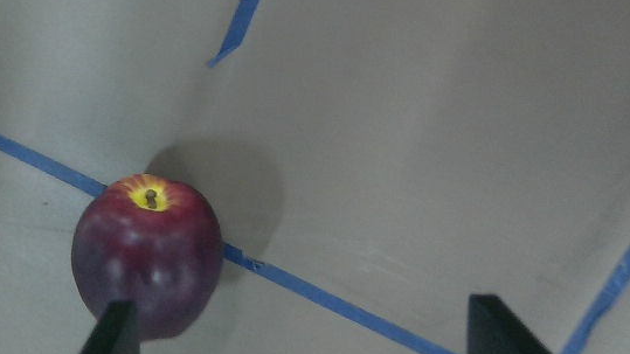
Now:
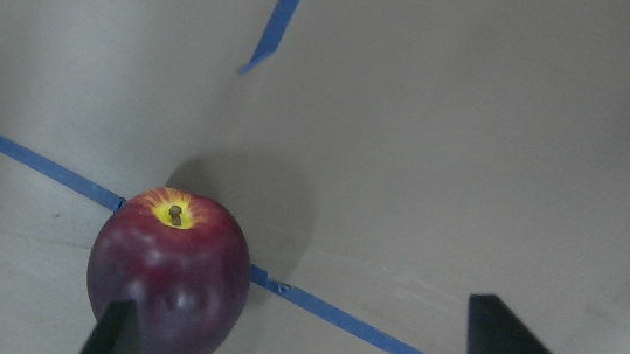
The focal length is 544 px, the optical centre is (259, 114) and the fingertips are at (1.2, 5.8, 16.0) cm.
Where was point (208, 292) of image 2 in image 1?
[182, 268]
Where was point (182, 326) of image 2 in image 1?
[159, 299]
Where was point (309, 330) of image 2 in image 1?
[282, 303]
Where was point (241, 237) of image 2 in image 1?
[213, 218]
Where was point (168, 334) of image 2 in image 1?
[146, 307]
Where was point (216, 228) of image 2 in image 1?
[189, 210]
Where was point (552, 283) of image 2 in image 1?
[506, 254]
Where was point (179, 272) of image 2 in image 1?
[154, 251]
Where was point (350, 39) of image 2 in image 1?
[309, 32]
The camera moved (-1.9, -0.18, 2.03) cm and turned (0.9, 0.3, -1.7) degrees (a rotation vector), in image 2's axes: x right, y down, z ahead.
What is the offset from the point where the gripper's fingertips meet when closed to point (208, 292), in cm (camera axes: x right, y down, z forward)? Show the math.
Match in image 1: (182, 268)
Lens distortion: small
Corrected for the turn = (182, 268) rotated by (-0.9, -0.3, 1.7) degrees = (174, 275)
Parallax in x = 174 - 208 = -34 px
Pixels from centre = 174 - 259 = -85 px
Depth = (focal length * move right - pixels from centre * move ahead) / parallax = (544 * (-1.9) - (-85) * 2.03) / (-34) = (-1033.6 - (-172.55)) / (-34) = -861.05 / (-34) = 25.3 cm
Right of the camera = (x - centre x) * depth / focal length = (208 - 259) * 25.3 / 544 = -2.4 cm
Down from the camera = (y - centre y) * depth / focal length = (292 - 114) * 25.3 / 544 = 8.3 cm
From the fingertips = (right, down, depth) - fingertips = (-2.4, 8.3, 25.3) - (1.2, 5.8, 16.0) = (-3.6, 2.5, 9.3) cm
Is that point where the fingertips would close? no
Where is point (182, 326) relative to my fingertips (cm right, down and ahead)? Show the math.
Match in image 1: (159, 299)
Lens distortion: small
Corrected for the turn = (159, 299) rotated by (-0.9, -0.3, 1.7) degrees = (150, 306)
Parallax in x = 150 - 182 = -32 px
Pixels from centre = 150 - 259 = -109 px
Depth = (focal length * move right - pixels from centre * move ahead) / parallax = (544 * (-1.9) - (-109) * 2.03) / (-32) = (-1033.6 - (-221.27)) / (-32) = -812.33 / (-32) = 25.4 cm
Right of the camera = (x - centre x) * depth / focal length = (182 - 259) * 25.4 / 544 = -3.6 cm
Down from the camera = (y - centre y) * depth / focal length = (326 - 114) * 25.4 / 544 = 9.9 cm
From the fingertips = (right, down, depth) - fingertips = (-3.6, 9.9, 25.4) - (1.2, 5.8, 16.0) = (-4.8, 4.1, 9.4) cm
Is that point where the fingertips would close? no
